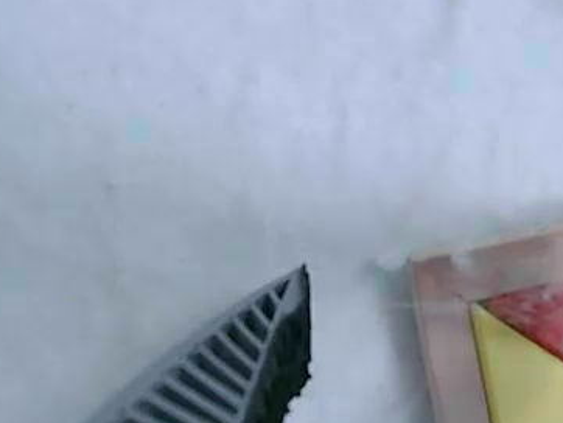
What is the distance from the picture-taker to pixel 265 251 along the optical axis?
0.442 feet

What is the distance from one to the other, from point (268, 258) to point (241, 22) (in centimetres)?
4.5

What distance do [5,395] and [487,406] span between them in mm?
89

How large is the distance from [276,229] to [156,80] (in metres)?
0.04

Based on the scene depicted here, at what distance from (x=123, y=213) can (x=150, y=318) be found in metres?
0.02

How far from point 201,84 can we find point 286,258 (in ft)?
0.12

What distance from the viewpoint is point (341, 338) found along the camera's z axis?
0.447ft

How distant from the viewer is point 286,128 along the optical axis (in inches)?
5.21

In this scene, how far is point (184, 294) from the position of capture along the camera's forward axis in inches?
5.34

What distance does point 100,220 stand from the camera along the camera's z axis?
0.440ft

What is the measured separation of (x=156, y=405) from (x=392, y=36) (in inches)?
3.10

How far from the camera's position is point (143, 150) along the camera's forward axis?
133mm

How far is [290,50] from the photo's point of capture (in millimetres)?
131

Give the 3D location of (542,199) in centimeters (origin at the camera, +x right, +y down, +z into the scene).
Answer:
(5.1, -0.2, 13.4)

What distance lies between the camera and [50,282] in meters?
0.14

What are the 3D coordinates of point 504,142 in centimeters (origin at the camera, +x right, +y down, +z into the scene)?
(4.3, -1.3, 13.2)

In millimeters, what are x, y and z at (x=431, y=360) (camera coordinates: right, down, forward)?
(28, 27, 129)

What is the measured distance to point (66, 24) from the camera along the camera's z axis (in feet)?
0.43
